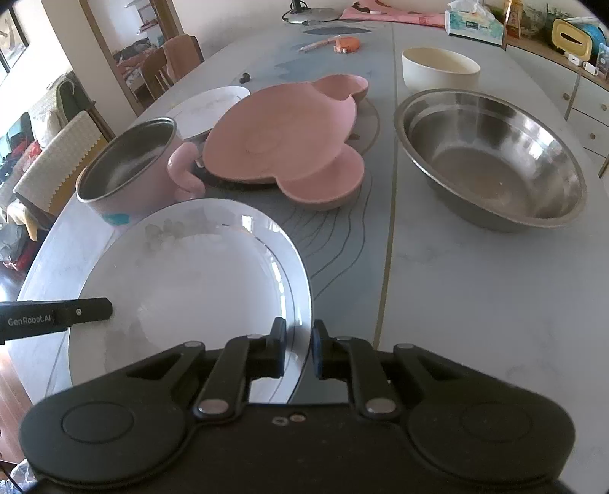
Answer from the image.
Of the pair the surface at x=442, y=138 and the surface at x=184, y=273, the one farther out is the surface at x=442, y=138.
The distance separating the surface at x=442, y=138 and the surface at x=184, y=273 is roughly 27 centimetres.
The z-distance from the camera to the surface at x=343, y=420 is 5 centimetres.
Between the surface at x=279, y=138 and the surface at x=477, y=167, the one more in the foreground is the surface at x=477, y=167.
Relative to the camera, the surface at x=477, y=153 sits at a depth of 24 centimetres.
